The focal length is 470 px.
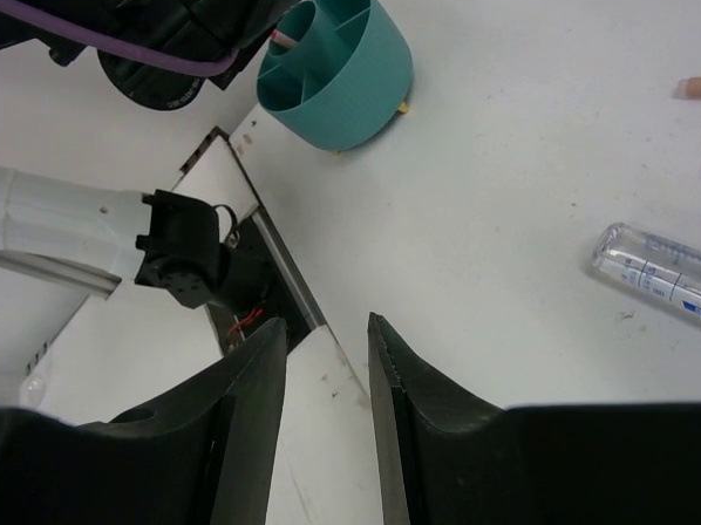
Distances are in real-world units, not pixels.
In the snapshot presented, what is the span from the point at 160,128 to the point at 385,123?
1.254 feet

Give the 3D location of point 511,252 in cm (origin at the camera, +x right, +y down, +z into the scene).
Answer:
(12.0, -0.7, 34.5)

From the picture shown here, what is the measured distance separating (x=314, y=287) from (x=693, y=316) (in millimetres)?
303

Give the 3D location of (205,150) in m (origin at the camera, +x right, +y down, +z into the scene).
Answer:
(-0.221, -0.171, 0.704)

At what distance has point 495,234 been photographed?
0.358 metres

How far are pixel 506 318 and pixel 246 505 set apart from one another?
275mm

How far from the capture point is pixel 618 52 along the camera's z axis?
34.9 cm

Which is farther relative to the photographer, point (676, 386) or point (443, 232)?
point (443, 232)

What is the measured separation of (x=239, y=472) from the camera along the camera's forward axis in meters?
0.082

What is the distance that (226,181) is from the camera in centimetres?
63.3

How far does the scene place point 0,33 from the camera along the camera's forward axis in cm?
21.7

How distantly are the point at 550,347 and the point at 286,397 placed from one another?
0.780 ft

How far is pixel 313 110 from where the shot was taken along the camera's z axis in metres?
0.417

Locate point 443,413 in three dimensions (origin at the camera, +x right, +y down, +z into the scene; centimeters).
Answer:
(1.5, 2.4, 7.2)

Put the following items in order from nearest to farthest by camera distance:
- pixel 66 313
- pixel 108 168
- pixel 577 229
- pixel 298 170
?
pixel 577 229, pixel 298 170, pixel 108 168, pixel 66 313

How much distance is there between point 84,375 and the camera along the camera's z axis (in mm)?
694

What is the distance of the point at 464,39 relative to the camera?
0.453m

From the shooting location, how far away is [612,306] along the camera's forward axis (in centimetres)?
29.0

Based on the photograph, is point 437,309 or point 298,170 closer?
point 437,309

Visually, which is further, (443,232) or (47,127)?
(47,127)

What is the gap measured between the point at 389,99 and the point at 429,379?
0.389m

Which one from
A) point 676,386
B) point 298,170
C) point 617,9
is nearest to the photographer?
point 676,386

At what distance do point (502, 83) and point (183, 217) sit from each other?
0.993 feet
